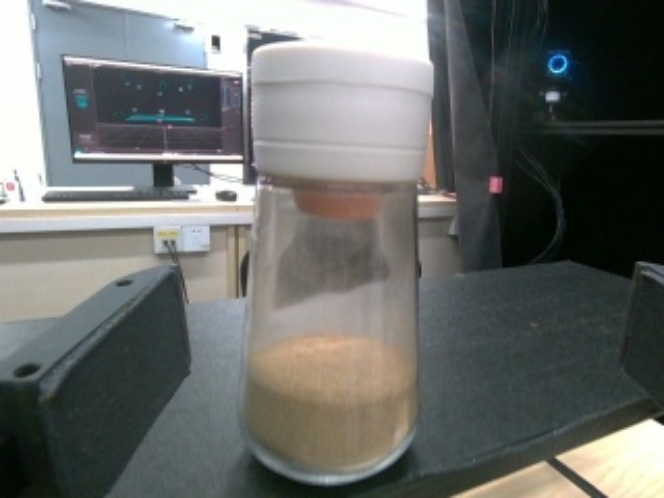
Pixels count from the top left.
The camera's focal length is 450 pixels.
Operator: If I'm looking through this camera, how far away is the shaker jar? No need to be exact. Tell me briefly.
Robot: About 0.14 m.
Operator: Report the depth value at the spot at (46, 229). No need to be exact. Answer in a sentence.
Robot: It's about 1.30 m away.
